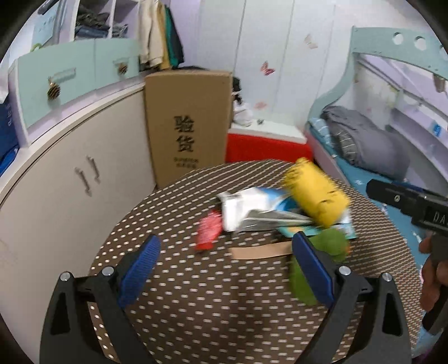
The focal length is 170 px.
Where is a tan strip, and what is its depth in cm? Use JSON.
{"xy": [260, 251], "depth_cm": 19.8}
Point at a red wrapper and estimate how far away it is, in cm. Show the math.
Position in the image: (209, 230)
Endpoints: (197, 229), (221, 232)
Apparent span = √((221 − 197)² + (232 − 229)²) = 24 px
Physical span ≈ 2.9 cm
Depth = focal length × physical span / apparent span = 170 × 2.9 / 24 = 20.5 cm
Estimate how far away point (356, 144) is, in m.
0.923
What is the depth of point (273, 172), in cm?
33.0
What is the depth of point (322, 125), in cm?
130.8
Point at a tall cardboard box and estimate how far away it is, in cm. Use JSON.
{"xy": [188, 120], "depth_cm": 83.8}
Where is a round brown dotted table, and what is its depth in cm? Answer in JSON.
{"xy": [179, 302], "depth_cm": 14.4}
